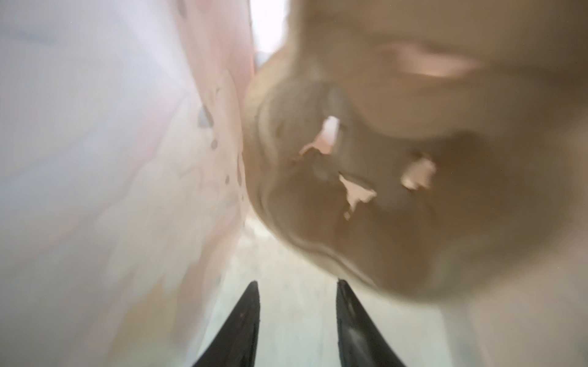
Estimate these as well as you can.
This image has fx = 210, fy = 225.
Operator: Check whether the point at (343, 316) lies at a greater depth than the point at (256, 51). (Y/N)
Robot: N
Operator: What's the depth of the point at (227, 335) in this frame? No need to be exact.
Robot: approximately 6 centimeters
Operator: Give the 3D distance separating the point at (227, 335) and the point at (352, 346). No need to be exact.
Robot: approximately 4 centimeters
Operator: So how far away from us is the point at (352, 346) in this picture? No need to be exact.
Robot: approximately 7 centimeters
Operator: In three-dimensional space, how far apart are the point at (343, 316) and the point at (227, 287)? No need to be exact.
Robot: approximately 13 centimeters
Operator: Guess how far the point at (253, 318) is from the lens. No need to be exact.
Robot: approximately 8 centimeters
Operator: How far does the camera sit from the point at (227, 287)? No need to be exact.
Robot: approximately 18 centimeters
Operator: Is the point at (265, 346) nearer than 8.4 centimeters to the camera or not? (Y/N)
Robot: N
